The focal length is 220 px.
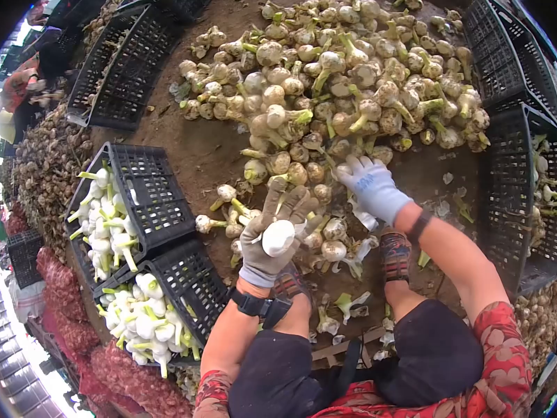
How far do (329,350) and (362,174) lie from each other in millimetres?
532

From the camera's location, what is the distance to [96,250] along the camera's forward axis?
0.421 metres

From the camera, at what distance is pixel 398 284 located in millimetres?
421

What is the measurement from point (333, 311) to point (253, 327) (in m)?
0.317

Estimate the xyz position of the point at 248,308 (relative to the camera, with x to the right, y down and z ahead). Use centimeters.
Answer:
(-5.0, 16.4, 32.8)

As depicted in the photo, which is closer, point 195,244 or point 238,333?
point 238,333

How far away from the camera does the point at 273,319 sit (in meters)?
0.342

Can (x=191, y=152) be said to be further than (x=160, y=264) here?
Yes

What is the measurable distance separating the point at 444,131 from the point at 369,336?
2.025ft

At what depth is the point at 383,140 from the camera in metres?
0.456

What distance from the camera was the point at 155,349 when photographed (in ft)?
1.327

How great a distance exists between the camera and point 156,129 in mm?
599

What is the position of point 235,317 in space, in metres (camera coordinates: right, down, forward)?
(-0.072, 0.177, 0.317)

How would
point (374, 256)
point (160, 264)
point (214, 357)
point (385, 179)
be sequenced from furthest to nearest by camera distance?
1. point (374, 256)
2. point (160, 264)
3. point (385, 179)
4. point (214, 357)

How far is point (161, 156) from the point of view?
58.3cm

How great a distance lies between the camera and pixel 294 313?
16.69 inches

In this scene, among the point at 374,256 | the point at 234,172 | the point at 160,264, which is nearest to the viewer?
the point at 160,264

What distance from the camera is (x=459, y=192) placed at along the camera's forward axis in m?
0.430

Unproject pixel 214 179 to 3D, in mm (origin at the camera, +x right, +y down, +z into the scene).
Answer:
(-178, -83, 579)

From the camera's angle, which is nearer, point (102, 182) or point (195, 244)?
point (102, 182)

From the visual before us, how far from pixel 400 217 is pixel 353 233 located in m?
0.189

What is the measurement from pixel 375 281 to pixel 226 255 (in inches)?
17.06

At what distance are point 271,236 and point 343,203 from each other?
0.261m
